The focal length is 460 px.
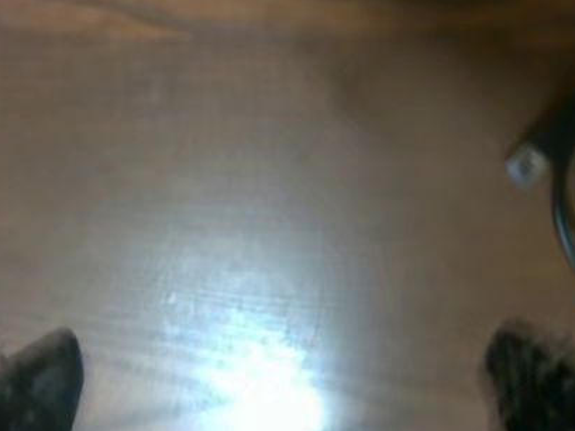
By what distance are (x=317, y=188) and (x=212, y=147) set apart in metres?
0.055

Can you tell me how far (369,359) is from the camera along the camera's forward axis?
23.1cm

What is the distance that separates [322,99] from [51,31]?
0.139 meters

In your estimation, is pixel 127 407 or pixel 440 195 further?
pixel 127 407

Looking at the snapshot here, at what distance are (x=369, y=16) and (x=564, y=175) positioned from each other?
112mm

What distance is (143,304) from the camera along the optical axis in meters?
0.241

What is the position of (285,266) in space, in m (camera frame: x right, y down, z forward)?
(-0.001, 0.025, 0.228)

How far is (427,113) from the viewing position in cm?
20.7

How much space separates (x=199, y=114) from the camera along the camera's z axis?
0.720 feet

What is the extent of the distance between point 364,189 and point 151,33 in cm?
12.6

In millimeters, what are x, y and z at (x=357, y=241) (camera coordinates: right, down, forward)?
(33, 12, 221)

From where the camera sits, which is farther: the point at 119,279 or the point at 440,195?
the point at 119,279

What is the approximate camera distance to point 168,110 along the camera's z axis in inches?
8.70

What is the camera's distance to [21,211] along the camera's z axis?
0.789 ft

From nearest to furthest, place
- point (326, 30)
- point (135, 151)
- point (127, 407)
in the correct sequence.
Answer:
point (326, 30), point (135, 151), point (127, 407)

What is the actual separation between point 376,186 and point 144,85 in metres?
0.123

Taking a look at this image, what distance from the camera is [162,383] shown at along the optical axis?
9.74 inches

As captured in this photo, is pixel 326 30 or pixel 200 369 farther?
pixel 200 369

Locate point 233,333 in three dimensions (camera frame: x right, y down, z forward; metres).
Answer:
(-0.028, 0.061, 0.237)

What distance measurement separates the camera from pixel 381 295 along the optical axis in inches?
8.82

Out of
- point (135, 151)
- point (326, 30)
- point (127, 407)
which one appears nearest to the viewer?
point (326, 30)

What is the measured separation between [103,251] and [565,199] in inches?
8.86

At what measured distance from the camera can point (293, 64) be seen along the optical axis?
0.210 m
